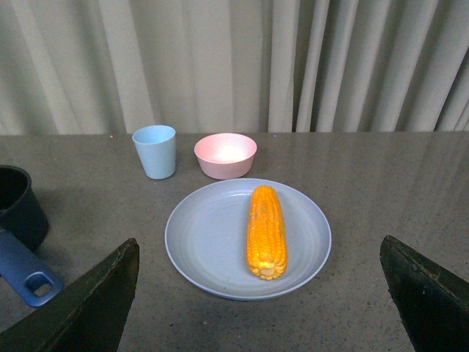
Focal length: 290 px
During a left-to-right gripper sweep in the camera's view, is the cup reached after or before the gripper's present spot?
before
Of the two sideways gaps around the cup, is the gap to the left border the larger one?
no
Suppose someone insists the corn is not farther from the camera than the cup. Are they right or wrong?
right
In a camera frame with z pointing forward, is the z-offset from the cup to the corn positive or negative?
negative
